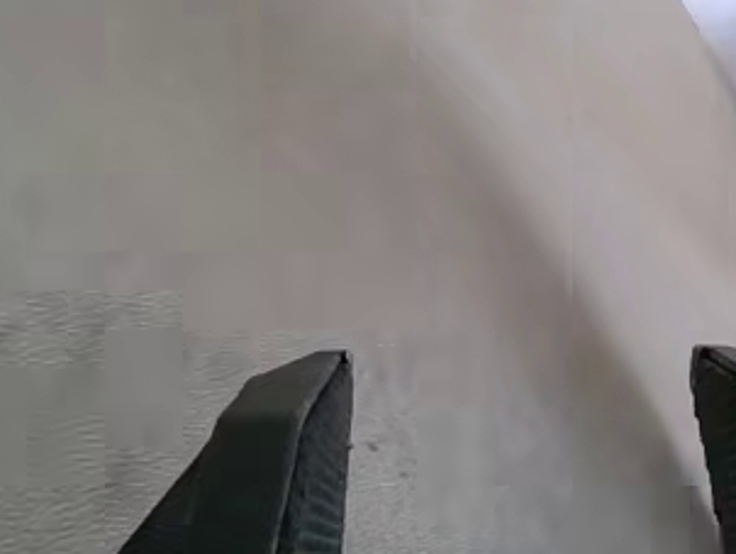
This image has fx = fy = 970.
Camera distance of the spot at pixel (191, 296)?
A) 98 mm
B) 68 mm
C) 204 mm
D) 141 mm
D)
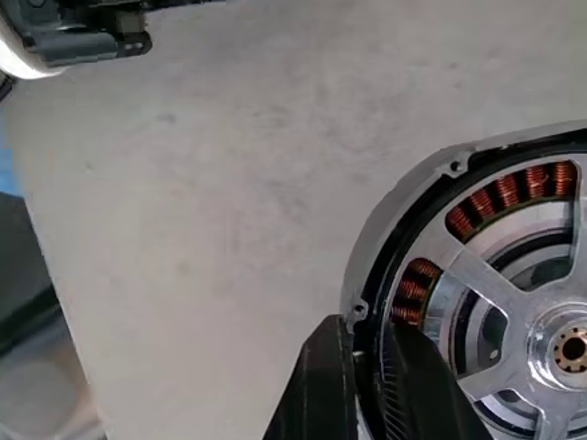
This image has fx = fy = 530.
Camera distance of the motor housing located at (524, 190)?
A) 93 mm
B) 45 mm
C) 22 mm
A)
